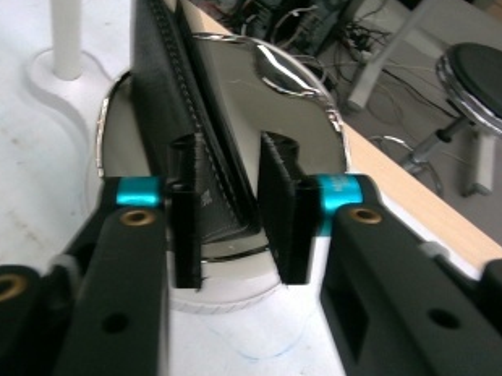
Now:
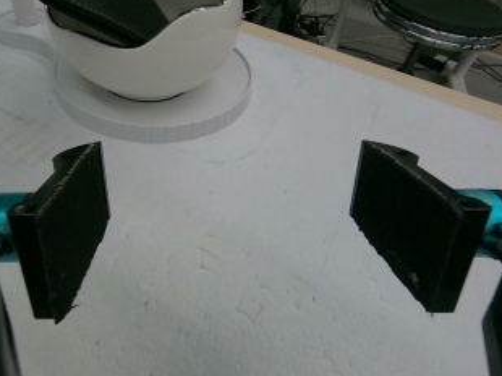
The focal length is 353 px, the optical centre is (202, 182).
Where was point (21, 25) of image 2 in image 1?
[59, 76]
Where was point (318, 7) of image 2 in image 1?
[377, 18]
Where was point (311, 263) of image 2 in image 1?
out of view
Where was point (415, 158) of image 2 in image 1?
on the gripper
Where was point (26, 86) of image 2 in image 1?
[49, 179]
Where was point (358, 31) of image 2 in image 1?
[405, 56]
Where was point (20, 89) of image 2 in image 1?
[40, 184]
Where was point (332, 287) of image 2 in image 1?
out of view
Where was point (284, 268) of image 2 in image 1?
out of view
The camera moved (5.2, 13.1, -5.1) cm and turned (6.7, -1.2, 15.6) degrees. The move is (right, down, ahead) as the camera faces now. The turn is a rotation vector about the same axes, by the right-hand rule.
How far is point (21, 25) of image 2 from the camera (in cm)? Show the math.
Match in image 1: (59, 76)
Lens distortion: small
With the camera's turn undone = (59, 76) rotated by (-6.7, 1.2, -15.6) degrees = (53, 160)
Shift in y = 160 - 25 = 135 px
Pixels from centre = 160 - 182 = -22 px
Depth = (focal length * move down - pixels from centre * move ahead) / shift = (353 * 13.1 - (-22) * (-5.1)) / 135 = (4624.3 - 112.2) / 135 = 4512.1 / 135 = 33.4 cm
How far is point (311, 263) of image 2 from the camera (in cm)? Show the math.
Match in image 1: out of view, so can't triangulate
Estimated depth: about 19.8 cm
